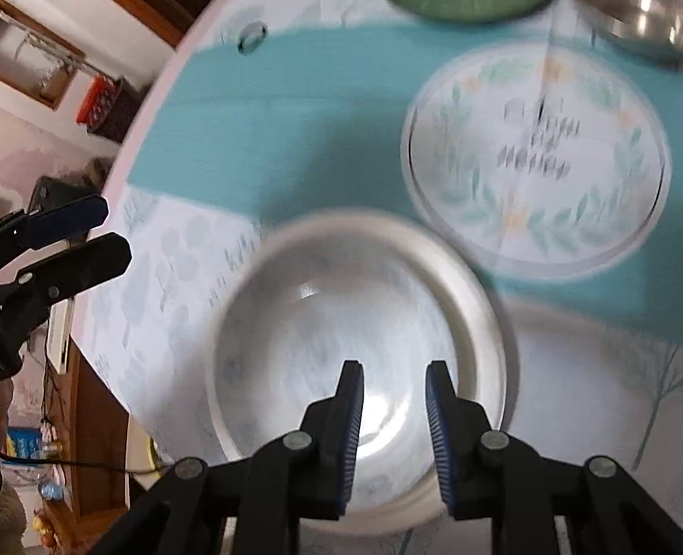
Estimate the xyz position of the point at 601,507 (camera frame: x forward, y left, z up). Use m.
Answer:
(0.045, -0.047, -0.045)

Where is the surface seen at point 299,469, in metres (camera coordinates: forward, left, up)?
(0.073, 0.011, -0.043)

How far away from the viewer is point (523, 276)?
20.0 centimetres

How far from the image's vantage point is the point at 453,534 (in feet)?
0.610

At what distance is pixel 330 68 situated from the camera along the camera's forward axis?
303 millimetres

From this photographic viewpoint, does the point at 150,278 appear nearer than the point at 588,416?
No

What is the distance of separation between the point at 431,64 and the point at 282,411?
30.3cm

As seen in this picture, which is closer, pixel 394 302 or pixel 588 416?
pixel 588 416

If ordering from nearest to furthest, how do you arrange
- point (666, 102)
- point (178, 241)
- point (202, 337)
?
1. point (666, 102)
2. point (202, 337)
3. point (178, 241)

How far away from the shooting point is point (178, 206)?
359 mm

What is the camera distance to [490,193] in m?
0.218

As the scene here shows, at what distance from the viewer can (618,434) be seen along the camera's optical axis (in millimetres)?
154

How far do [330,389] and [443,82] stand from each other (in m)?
0.249

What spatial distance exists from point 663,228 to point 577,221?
6.4cm

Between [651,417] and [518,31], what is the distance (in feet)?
1.033

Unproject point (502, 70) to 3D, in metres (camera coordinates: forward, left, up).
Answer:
(0.229, -0.121, 0.165)

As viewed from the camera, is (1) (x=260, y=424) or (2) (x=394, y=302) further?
(1) (x=260, y=424)

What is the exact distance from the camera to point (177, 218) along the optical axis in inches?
13.98

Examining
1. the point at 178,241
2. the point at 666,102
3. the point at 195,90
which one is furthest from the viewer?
the point at 195,90

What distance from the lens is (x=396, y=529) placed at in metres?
0.190

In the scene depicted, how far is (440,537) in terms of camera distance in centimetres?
18.9

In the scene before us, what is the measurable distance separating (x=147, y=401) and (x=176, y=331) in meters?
0.094

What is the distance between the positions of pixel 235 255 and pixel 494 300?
0.697ft
